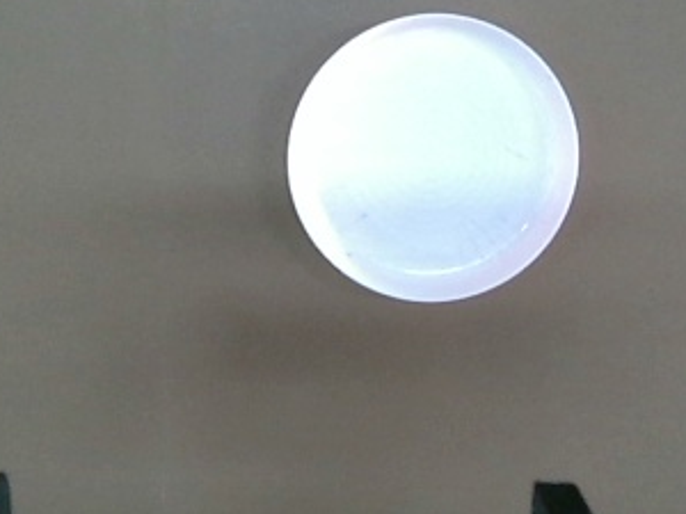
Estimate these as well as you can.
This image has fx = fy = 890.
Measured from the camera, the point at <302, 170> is 22.3 inches away.
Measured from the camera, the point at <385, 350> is 24.0 inches away.
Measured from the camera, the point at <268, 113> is 22.4 inches away.
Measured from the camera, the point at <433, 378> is 24.2 inches away.
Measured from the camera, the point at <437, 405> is 24.4 inches away.
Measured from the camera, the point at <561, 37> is 22.1 inches away.
